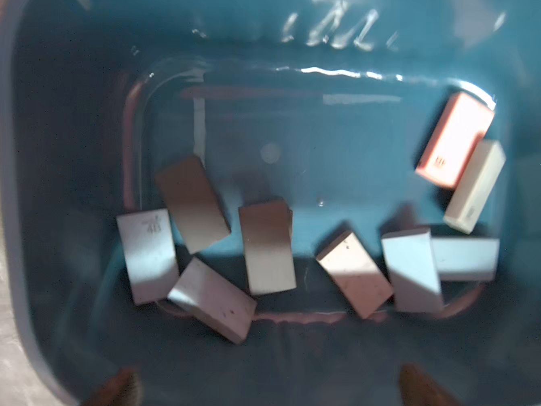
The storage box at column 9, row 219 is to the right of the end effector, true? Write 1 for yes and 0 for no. 0
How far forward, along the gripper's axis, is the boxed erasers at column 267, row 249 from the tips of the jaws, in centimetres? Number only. 5.7
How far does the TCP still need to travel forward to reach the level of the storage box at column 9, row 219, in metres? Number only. 0.016
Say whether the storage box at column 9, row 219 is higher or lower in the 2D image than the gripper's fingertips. higher
